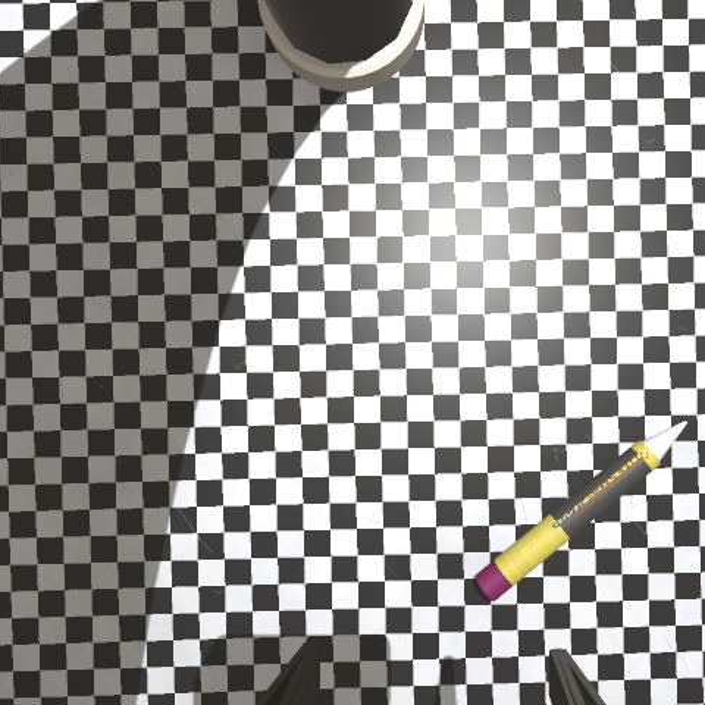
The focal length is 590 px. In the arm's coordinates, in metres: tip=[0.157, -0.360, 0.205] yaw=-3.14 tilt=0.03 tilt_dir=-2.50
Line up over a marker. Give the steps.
Marker: at (575, 513)
Spot straight below the gripper: (428, 479)
Gap right in the image ≈ 0.080 m
Gap up in the image ≈ -0.012 m
Image right, in the arm's axes = (cos(yaw), sin(yaw)) = (cos(-3.14), sin(-3.14)) = (-1.000, -0.002)
Image up, in the arm's axes = (-sin(yaw), cos(yaw)) = (0.002, -1.000)
Move = gap right · image right + gap up · image up = 0.080 · (-1.000, -0.002) + (-0.012) · (0.002, -1.000) = (-0.080, 0.012) m
New position = tip + move = (0.157, -0.360) + (-0.080, 0.012) = (0.077, -0.348) m
Distance to move = √((-0.080)² + 0.012²) = 0.081 m
Lined up already (within 0.02 m)? 0.081 ≥ 0.02, so no
